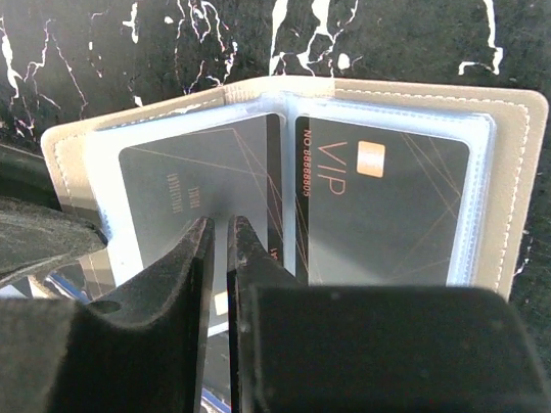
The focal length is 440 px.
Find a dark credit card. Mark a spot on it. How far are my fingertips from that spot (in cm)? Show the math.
Where the fingertips would meet: pixel (218, 225), depth ≈ 14.9 cm
Dark credit card: pixel (377, 176), depth ≈ 14.3 cm
Ahead = object depth - fingertip depth = 14.3 - 14.9 = -0.6 cm
Right of the fingertips ≈ 5.2 cm
Down from the fingertips ≈ -1.7 cm
Total distance = √(ahead² + right² + down²) = √((-0.6)² + 5.2² + (-1.7)²) = 5.5 cm
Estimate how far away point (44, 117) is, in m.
0.246
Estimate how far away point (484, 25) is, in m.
0.116
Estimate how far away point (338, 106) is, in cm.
14.3
